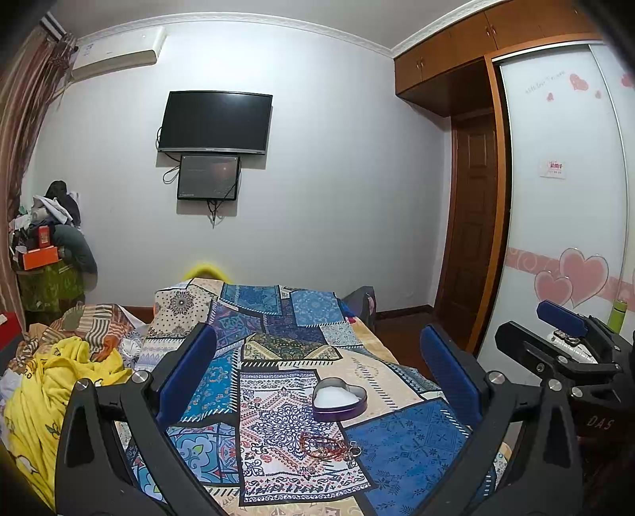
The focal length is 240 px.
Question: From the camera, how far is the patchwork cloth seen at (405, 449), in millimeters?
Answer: 263 mm

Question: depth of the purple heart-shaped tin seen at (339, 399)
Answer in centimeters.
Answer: 38.9 cm

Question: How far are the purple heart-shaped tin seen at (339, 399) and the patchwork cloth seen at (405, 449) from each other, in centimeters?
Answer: 15.8 cm

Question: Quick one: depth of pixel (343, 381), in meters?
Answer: 0.426 m

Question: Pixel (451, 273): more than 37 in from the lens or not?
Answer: yes

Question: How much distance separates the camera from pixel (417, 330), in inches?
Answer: 77.8 in

